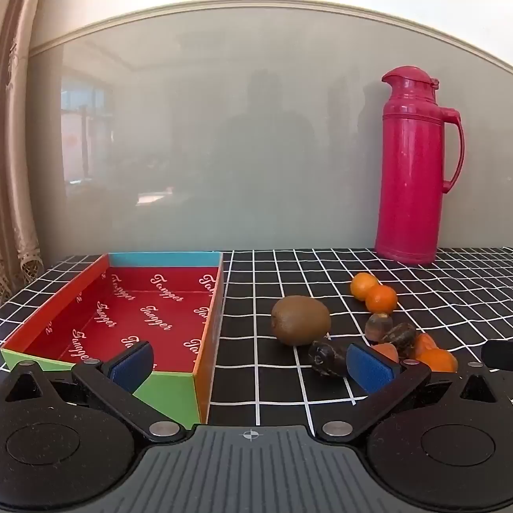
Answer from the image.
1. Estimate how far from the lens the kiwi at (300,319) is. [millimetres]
264
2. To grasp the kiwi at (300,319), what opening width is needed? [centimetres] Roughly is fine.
6
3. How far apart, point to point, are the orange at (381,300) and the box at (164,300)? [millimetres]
266
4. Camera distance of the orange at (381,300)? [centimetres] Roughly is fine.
31
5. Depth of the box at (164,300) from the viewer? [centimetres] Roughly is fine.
37
